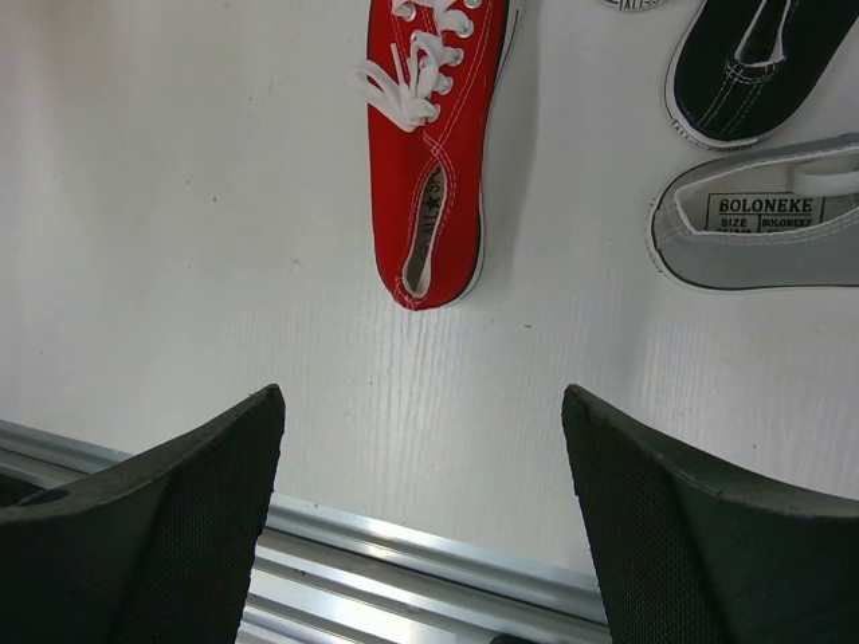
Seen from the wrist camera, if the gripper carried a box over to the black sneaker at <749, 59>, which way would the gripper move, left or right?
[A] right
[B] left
[A]
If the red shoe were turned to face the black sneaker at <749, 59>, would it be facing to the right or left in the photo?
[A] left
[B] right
[B]
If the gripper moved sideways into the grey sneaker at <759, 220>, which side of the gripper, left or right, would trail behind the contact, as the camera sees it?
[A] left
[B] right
[A]
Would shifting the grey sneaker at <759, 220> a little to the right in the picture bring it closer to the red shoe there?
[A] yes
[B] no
[B]
